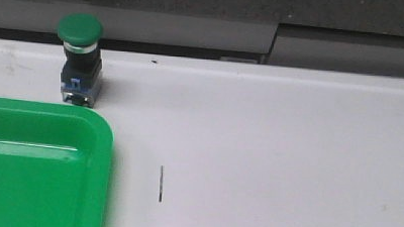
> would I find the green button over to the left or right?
left
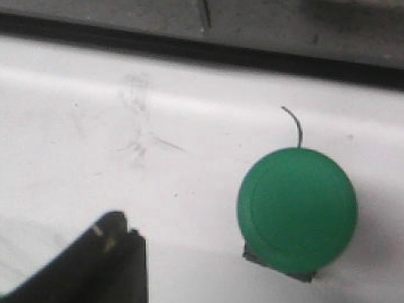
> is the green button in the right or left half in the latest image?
right
